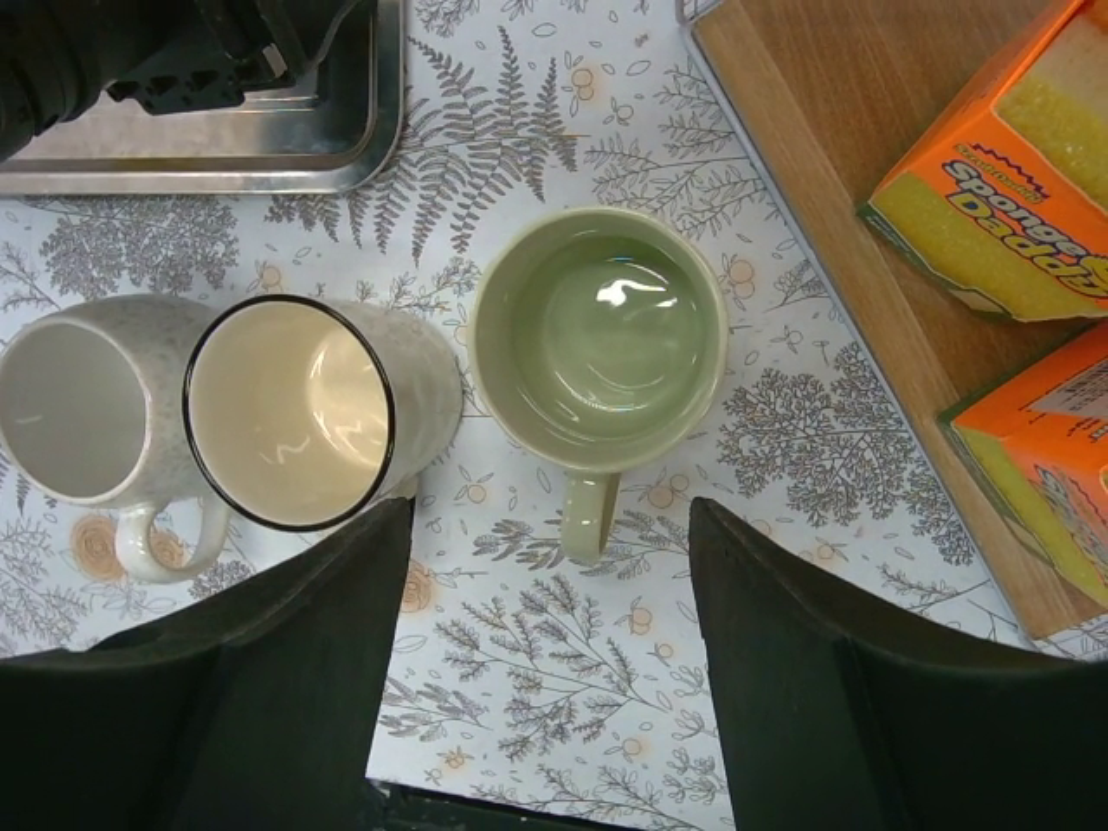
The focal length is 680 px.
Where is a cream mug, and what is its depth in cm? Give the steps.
Location: (94, 373)
Opposite edges: (101, 300), (122, 564)
Span in the image = √((122 - 101)² + (564 - 300)²) = 265 px
Physical span ≈ 11.1 cm
Distance = focal length × physical span / span in the image = 680 × 11.1 / 265 = 28.5 cm
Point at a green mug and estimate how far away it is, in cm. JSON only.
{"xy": [598, 328], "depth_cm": 30.4}
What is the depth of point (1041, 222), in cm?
17.7
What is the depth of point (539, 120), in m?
0.302
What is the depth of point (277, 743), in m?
0.079
